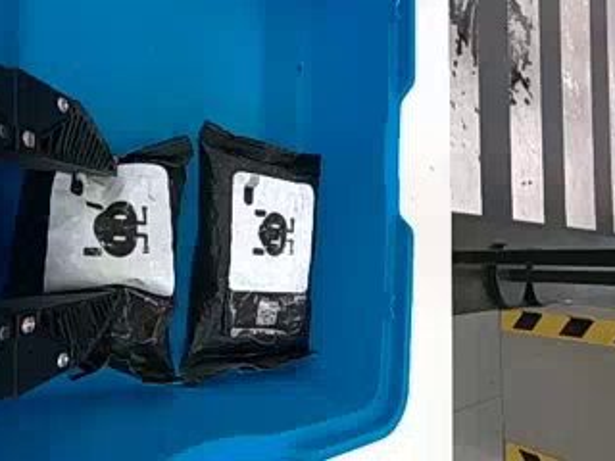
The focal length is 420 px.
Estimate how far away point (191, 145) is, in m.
0.217
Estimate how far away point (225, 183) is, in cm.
22.5
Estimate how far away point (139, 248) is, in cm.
18.6
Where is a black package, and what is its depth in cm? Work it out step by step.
Location: (248, 319)
Edge pixels: (245, 368), (262, 143)
Size in pixels = √((262 − 245)² + (368 − 143)²) = 226 px
Physical size ≈ 12.5 cm
Depth = focal length × physical size / size in pixels = 420 × 12.5 / 226 = 23.2 cm
